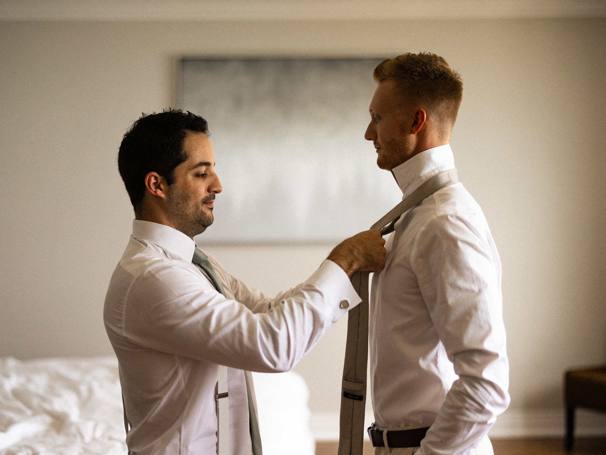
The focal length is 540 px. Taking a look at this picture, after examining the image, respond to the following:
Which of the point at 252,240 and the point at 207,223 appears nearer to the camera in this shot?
the point at 207,223

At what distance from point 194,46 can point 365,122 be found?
1.23m

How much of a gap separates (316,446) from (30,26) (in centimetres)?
326

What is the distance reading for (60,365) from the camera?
2.77 metres

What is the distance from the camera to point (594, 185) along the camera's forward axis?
3653mm

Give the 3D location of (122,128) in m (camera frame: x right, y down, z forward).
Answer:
(-1.18, -0.64, 3.52)

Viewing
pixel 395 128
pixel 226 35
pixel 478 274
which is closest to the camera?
pixel 478 274

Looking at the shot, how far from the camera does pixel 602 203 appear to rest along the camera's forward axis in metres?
3.66

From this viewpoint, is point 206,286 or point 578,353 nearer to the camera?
point 206,286

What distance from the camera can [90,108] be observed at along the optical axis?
11.6 feet

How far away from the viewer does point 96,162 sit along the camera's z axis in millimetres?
3532

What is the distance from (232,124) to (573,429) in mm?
2887

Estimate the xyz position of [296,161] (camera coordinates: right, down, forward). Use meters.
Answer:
(-0.04, -0.43, 3.55)

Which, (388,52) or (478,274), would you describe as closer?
(478,274)

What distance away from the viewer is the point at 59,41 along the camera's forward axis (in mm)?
3512

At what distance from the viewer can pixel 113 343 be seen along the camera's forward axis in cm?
129

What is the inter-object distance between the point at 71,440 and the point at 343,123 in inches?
96.2

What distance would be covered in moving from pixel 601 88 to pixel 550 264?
1230mm

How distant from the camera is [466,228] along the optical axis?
1.11 metres

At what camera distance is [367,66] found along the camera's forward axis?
355 cm

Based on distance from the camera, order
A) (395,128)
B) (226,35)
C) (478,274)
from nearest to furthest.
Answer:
(478,274) < (395,128) < (226,35)

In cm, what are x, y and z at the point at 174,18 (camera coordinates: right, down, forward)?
(-84, -136, 352)

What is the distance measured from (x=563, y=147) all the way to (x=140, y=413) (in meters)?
3.33
